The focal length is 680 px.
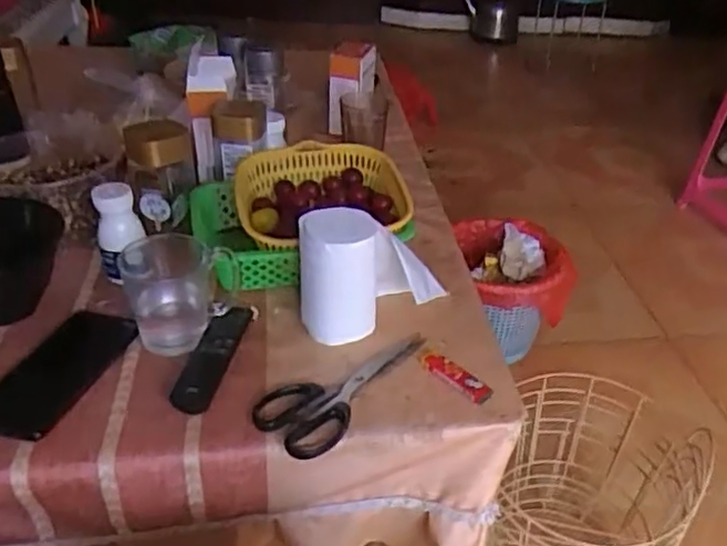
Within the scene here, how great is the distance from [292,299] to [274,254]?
0.069 m

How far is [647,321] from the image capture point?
1.556 m

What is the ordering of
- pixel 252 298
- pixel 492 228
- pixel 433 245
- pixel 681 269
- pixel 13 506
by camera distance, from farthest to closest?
pixel 681 269
pixel 492 228
pixel 433 245
pixel 252 298
pixel 13 506

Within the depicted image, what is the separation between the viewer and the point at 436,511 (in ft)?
2.159

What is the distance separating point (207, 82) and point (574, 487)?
2.539ft

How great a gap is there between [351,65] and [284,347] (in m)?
0.555

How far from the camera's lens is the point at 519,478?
1004 millimetres

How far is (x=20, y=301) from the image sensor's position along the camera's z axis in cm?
70.3

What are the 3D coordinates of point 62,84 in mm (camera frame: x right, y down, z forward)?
(-495, -314, 1181)

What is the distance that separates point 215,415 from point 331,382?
11.0 centimetres

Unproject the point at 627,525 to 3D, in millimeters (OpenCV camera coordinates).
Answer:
(375, 356, 929)

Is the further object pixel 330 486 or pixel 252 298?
pixel 252 298

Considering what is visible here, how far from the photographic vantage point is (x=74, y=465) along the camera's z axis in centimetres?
59.0

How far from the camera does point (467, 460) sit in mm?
639

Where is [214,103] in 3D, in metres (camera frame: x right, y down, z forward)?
(-0.188, -0.218, 0.892)

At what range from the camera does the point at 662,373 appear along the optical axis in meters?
1.226

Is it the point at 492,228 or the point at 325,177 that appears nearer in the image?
the point at 325,177

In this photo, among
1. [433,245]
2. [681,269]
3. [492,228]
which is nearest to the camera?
[433,245]

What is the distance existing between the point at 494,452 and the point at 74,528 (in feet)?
1.254

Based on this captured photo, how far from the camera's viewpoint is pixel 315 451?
23.69 inches

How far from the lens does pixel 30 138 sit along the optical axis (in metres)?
0.979

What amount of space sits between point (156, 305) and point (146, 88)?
49.7 cm

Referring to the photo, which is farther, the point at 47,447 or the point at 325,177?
the point at 325,177
